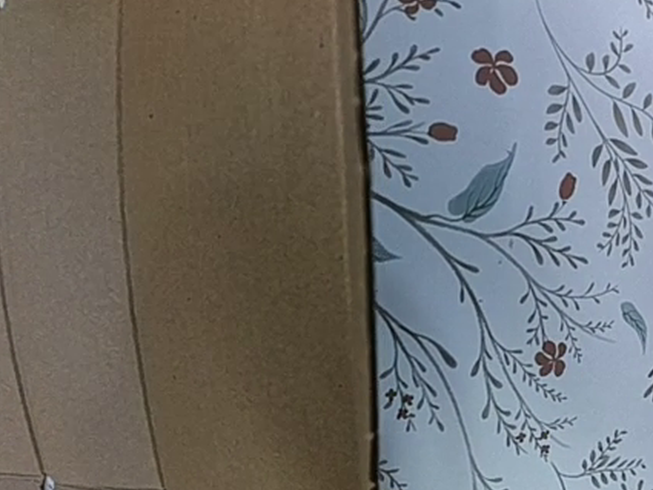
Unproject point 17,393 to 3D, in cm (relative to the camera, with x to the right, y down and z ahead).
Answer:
(-11.3, 5.3, 16.3)

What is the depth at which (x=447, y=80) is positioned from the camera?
0.163 metres

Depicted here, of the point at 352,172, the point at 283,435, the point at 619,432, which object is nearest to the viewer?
the point at 352,172

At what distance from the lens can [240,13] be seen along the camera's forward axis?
11.8cm

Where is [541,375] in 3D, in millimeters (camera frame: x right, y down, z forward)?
(78, 48, 176)

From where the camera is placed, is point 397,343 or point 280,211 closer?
point 280,211

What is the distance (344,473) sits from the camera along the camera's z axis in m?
0.108

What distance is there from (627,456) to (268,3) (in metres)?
0.214

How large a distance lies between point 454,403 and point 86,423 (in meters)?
0.130

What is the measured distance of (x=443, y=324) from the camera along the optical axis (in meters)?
0.171

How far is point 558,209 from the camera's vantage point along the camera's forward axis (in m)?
0.170

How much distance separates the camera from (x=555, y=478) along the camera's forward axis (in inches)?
7.12

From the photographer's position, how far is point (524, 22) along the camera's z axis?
16.3 centimetres

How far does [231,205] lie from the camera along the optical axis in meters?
0.126

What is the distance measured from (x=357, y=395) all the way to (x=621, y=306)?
12.7 cm

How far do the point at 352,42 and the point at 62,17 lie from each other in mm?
117

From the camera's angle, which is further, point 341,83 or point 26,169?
point 26,169

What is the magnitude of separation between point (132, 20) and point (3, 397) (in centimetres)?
13.9

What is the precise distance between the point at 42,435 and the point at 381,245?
14.0 cm

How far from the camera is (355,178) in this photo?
10.0 cm

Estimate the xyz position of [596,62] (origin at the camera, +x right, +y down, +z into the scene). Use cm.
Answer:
(9.8, -6.7, 16.6)

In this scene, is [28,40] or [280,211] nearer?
[280,211]

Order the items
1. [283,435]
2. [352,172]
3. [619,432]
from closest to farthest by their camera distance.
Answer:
1. [352,172]
2. [283,435]
3. [619,432]
